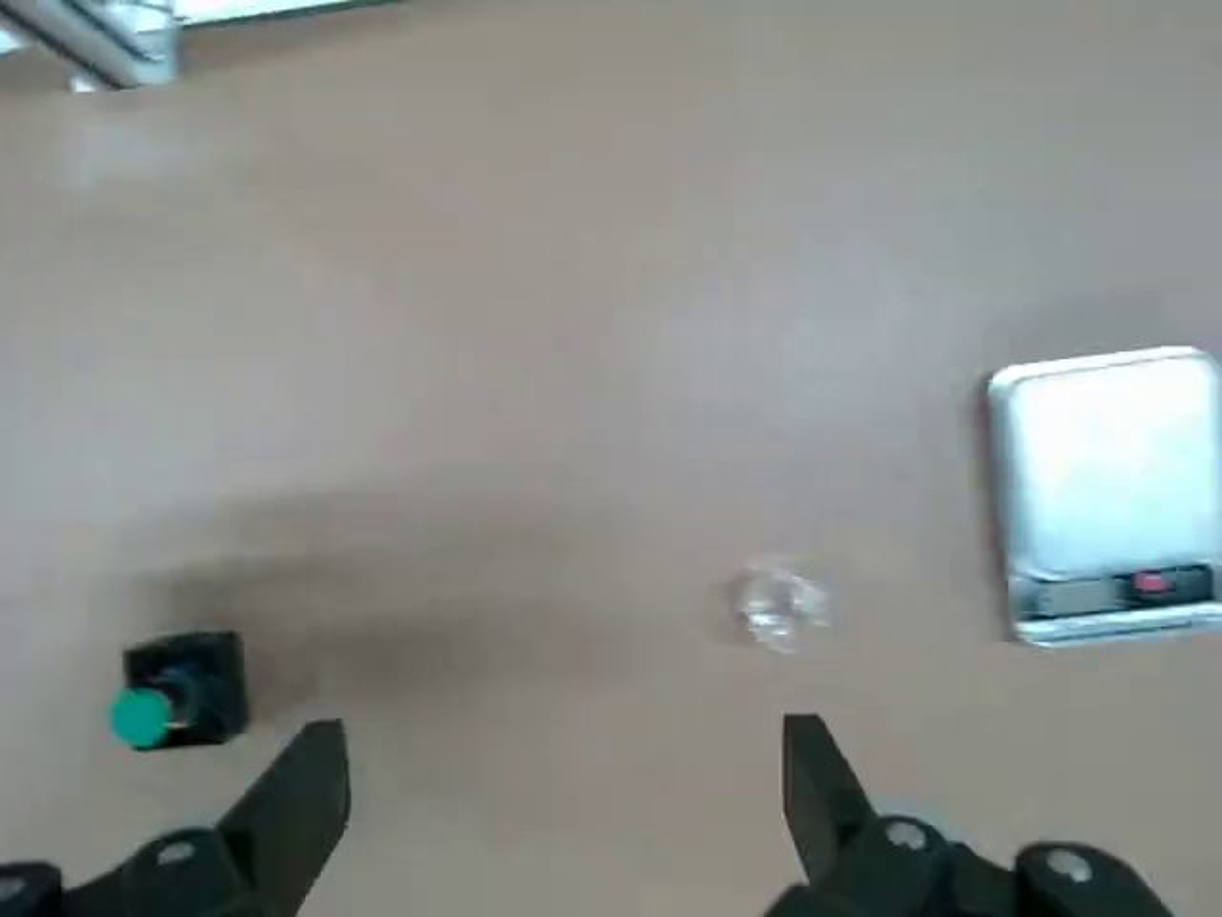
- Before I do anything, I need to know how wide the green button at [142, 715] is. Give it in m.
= 0.039
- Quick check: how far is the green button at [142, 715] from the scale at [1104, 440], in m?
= 0.689
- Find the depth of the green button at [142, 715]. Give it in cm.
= 50.4
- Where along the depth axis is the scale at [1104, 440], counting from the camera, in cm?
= 50.4
